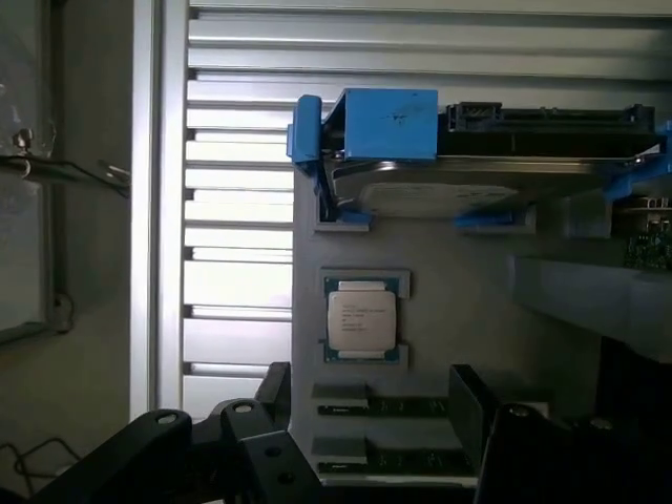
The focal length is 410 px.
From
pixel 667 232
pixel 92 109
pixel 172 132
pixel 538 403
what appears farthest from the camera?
pixel 92 109

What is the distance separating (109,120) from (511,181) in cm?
119.7

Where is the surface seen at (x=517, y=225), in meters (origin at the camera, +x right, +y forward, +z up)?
(0.104, 0.234, 0.018)

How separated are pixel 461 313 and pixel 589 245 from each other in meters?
0.091

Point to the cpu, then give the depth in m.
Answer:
(361,319), 0.258 m

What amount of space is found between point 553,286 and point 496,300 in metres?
0.058

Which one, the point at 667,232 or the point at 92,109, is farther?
the point at 92,109

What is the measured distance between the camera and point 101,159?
1.088 metres

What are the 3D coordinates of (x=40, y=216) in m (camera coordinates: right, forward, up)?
(-0.738, 1.023, 0.100)

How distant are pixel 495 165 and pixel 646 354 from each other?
0.085 metres

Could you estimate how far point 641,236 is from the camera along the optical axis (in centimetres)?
22.9

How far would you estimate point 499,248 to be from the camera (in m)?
0.266

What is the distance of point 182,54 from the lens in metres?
0.275

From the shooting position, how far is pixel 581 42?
0.268 m

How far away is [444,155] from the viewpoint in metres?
0.119

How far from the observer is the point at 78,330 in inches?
44.59

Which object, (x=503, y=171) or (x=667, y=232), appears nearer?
(x=503, y=171)

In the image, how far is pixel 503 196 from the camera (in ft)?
0.573
